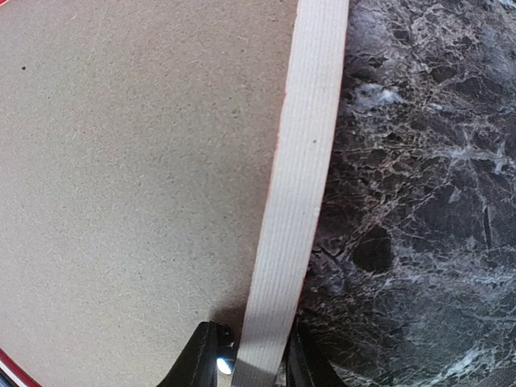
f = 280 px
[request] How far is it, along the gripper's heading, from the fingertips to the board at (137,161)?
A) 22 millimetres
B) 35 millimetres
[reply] B)
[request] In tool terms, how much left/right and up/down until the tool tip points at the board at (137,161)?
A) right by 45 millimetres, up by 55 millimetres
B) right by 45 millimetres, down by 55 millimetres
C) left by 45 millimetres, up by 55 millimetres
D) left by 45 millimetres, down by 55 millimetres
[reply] C)
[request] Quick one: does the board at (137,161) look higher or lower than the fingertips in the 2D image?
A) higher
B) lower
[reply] A)
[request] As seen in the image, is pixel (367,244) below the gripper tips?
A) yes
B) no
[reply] B)
